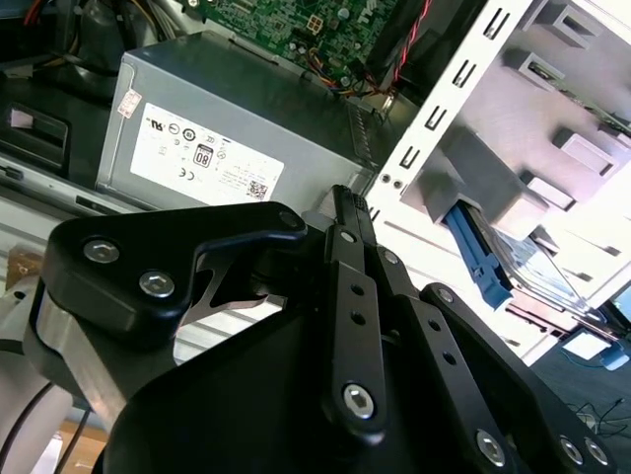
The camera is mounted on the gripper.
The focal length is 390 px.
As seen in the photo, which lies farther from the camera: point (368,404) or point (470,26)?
Point (470,26)
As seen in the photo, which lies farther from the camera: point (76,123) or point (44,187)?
Point (76,123)
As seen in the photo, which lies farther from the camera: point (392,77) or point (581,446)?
Point (392,77)
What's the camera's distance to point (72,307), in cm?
7.3 centimetres
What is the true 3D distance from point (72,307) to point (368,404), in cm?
5.7 centimetres
